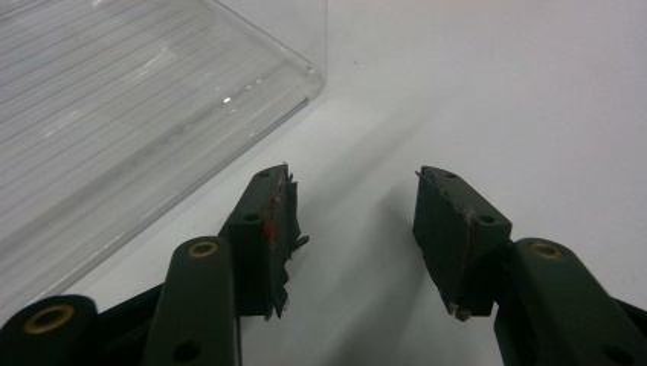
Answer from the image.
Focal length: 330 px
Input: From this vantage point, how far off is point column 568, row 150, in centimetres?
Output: 12.7 cm
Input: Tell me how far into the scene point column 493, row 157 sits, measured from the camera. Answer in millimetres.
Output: 126 mm
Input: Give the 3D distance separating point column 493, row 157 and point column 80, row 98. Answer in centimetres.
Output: 17.1 cm
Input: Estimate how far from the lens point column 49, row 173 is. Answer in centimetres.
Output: 12.2 cm
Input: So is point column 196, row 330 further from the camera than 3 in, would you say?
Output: no
